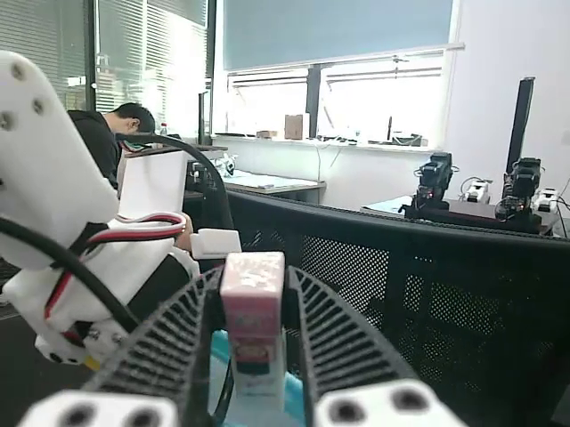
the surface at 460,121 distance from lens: 81.5 inches
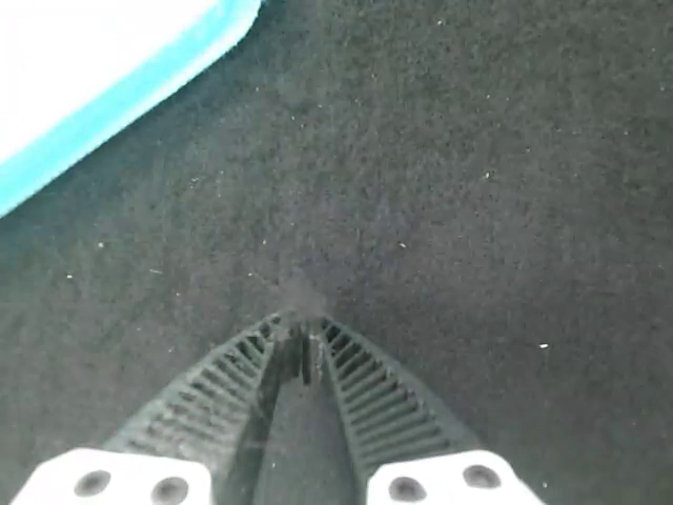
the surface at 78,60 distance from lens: 5.8 inches
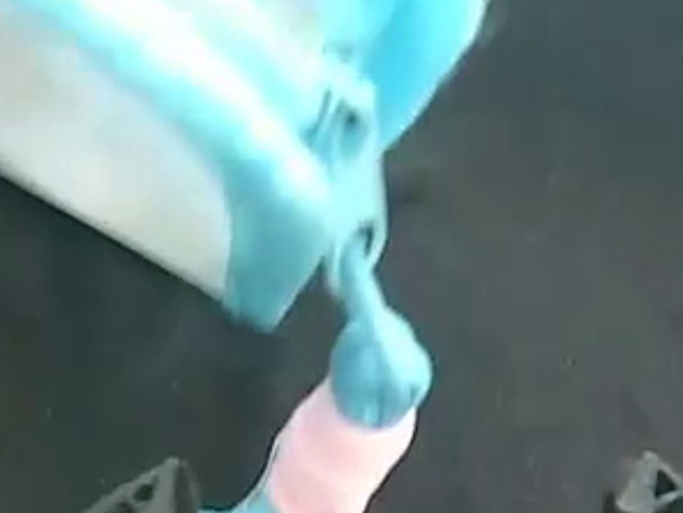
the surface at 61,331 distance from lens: 9.5 inches
